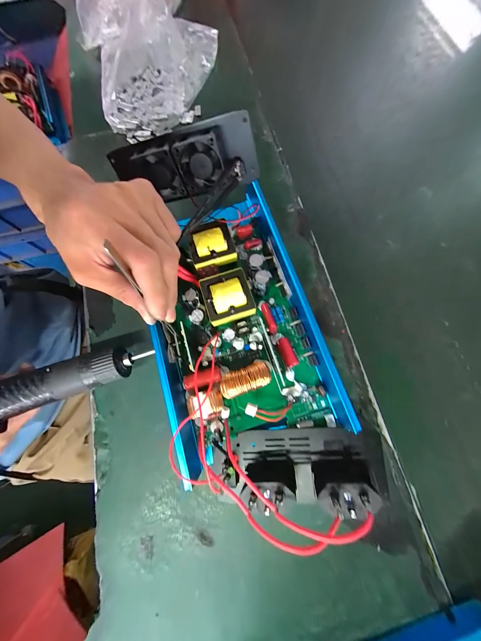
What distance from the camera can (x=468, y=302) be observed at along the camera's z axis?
1.902 feet

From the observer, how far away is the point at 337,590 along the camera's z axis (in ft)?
0.602

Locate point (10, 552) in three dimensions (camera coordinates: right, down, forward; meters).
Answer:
(-0.711, 0.717, 0.686)

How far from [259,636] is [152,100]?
2.039 feet

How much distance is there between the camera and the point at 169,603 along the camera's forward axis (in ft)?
0.613

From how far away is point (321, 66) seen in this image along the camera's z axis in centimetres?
83.0

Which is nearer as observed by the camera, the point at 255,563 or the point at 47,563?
the point at 255,563

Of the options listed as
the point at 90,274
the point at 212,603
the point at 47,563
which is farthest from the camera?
the point at 47,563

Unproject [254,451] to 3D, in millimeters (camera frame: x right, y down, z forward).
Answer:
(13, 115, 195)

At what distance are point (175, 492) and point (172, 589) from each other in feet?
0.233

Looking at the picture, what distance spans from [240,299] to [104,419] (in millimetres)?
185

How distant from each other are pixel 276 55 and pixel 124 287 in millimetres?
1020

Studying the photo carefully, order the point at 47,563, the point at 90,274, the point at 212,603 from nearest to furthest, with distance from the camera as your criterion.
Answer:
the point at 90,274
the point at 212,603
the point at 47,563

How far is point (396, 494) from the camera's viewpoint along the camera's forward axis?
0.644ft

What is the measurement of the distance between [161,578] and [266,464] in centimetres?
13.4

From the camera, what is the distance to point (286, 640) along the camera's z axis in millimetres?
177

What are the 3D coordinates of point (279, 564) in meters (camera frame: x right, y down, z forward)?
(0.034, 0.209, 0.190)

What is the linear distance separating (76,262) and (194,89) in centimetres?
37.2

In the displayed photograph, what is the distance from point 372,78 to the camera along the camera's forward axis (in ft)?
2.463

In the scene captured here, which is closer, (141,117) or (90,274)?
(90,274)

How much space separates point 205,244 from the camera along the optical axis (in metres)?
0.213

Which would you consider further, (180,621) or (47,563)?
(47,563)

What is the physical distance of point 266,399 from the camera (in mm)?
207
